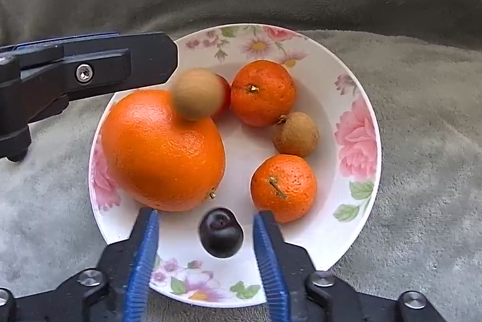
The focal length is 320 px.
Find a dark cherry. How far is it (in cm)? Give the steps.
Pixel: (219, 229)
Edges: (207, 212), (232, 255)
Apparent span = √((232 - 207)² + (255 - 212)²) = 50 px
True span ≈ 2.6 cm
Distance from the camera = focal length × true span / apparent span = 320 × 2.6 / 50 = 16.6 cm
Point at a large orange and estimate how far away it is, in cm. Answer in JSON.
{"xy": [165, 159], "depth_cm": 15.8}
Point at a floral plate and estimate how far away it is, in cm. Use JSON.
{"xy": [345, 162], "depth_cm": 16.6}
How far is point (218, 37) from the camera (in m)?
0.219
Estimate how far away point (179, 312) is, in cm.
17.6
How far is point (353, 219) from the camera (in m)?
0.146
